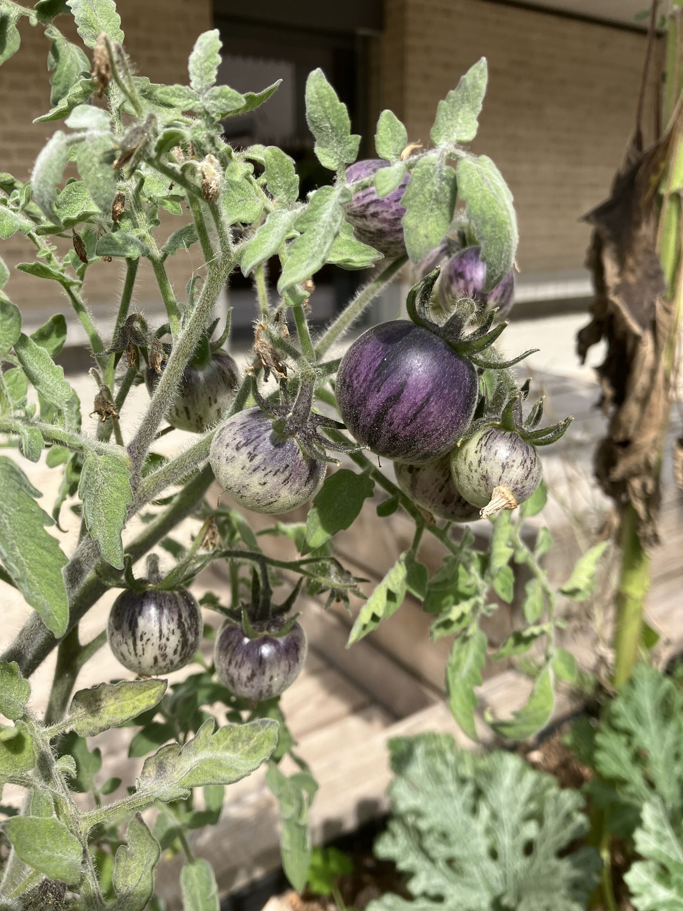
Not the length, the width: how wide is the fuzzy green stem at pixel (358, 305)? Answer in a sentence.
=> The fuzzy green stem at pixel (358, 305) has a width of 5 millimeters.
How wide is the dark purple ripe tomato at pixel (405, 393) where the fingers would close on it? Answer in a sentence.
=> To fit around the dark purple ripe tomato at pixel (405, 393), the fingers should spread 37 millimeters.
